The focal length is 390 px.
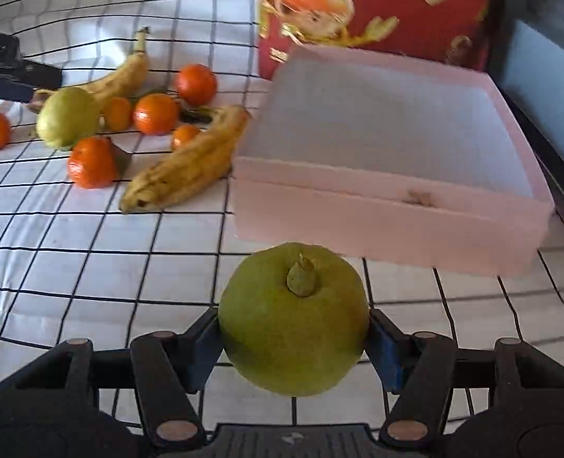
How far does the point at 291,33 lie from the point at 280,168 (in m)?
0.23

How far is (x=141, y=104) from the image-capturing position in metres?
0.34

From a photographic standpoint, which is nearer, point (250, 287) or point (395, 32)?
point (250, 287)

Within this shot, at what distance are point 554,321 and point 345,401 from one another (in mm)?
155

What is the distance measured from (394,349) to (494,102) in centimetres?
30.3

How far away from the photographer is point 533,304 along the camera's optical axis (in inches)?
8.72

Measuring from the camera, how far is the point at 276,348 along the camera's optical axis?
102mm

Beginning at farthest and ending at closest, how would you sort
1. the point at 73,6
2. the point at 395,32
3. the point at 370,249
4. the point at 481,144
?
the point at 73,6
the point at 395,32
the point at 481,144
the point at 370,249

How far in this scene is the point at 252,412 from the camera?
0.18 metres

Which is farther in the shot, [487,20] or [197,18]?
[197,18]

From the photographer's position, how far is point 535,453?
44 mm

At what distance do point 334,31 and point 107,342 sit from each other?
0.33 m

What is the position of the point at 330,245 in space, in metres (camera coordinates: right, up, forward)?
(0.032, -0.011, 0.252)

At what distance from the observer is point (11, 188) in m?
0.30

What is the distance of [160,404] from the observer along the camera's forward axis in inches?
2.48

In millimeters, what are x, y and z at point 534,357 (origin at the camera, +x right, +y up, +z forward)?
(57, -30, 71)

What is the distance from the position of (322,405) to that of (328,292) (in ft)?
0.36

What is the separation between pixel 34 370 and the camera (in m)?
0.07

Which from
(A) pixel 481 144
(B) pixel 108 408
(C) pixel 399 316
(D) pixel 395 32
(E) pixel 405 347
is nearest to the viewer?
(E) pixel 405 347

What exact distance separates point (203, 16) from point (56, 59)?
0.20m

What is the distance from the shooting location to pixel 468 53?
332mm

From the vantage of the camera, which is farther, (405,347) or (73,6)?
(73,6)

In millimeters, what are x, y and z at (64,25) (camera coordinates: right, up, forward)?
(-272, 250, 379)
